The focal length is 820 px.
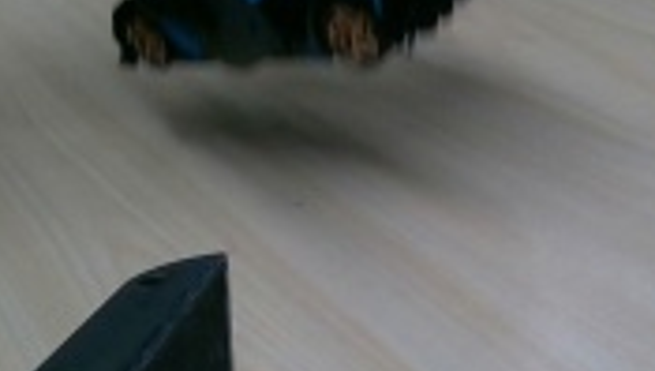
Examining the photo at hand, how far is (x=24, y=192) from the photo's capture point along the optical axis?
32.5cm

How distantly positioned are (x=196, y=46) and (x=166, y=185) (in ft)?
0.20

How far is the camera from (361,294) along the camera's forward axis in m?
0.24

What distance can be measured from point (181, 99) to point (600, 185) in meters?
0.19

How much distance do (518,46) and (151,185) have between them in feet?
0.52

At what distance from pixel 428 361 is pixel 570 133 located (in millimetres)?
113

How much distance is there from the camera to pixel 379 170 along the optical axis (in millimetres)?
290

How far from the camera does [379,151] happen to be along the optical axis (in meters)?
0.30

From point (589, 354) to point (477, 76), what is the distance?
0.501 feet

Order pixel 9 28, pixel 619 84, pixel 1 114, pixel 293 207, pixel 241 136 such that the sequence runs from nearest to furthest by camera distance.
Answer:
pixel 293 207 < pixel 619 84 < pixel 241 136 < pixel 1 114 < pixel 9 28

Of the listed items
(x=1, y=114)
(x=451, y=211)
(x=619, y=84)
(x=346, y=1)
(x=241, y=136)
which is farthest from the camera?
(x=1, y=114)

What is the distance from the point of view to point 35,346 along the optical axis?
9.96 inches

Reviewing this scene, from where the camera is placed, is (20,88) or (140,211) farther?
(20,88)

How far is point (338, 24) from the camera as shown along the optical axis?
23.8 centimetres

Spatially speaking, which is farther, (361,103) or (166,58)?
(361,103)

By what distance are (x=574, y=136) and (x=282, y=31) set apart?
109 mm

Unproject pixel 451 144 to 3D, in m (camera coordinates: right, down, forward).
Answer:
(0.045, -0.015, 0.294)

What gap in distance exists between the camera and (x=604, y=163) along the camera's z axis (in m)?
0.27

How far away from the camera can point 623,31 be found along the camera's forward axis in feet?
1.10

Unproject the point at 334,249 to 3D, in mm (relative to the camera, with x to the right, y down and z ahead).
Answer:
(3, 20, 260)

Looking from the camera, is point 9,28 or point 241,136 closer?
point 241,136

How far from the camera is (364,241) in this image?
10.23 inches

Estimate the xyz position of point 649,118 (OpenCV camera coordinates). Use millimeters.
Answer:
(115, -24, 281)
